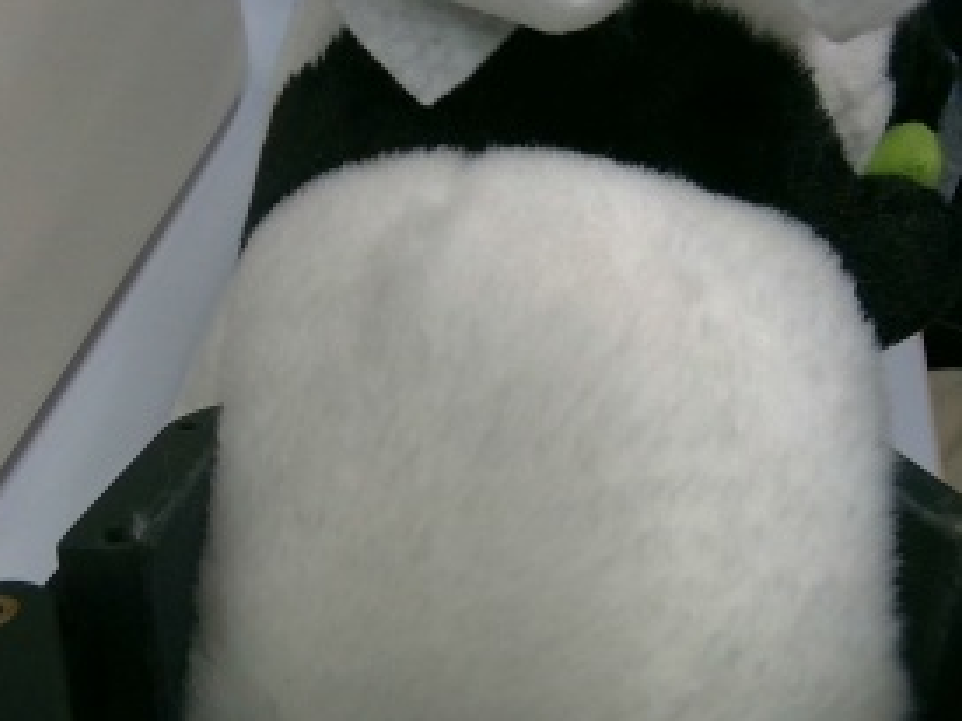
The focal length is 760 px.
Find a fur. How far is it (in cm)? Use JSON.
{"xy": [550, 467], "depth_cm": 7.4}
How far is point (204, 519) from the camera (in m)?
0.083
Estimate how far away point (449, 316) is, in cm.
7.9
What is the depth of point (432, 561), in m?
0.074
